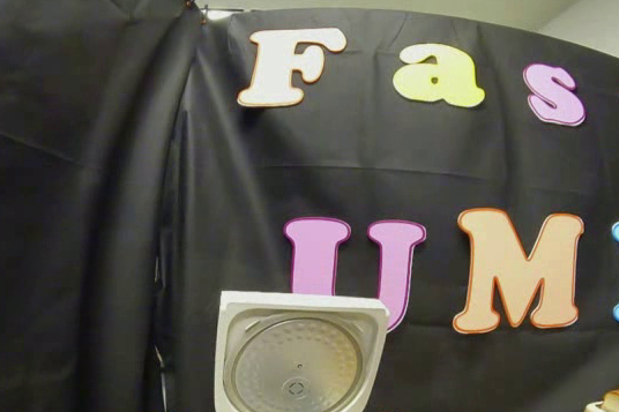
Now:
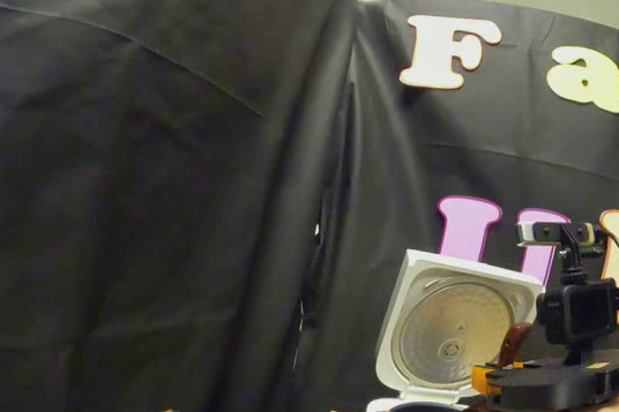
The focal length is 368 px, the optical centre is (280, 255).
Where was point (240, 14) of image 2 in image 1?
[42, 54]
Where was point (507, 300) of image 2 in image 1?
[347, 330]
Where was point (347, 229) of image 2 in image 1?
[187, 267]
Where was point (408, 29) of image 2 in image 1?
[249, 46]
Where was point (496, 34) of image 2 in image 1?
[340, 41]
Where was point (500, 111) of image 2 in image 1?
[342, 122]
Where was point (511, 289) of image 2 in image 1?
[349, 318]
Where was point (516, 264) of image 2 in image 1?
[369, 283]
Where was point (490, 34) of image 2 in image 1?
[334, 41]
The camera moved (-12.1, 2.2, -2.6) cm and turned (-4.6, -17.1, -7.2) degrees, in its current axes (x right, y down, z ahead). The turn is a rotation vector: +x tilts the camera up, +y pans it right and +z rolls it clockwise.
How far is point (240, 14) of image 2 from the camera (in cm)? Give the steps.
Same point in image 1: (42, 54)
Lens distortion: too large to triangulate
Depth by eye: about 46.0 cm
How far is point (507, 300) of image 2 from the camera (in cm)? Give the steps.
Same point in image 1: (347, 330)
Lens distortion: too large to triangulate
Depth by eye: about 47.5 cm
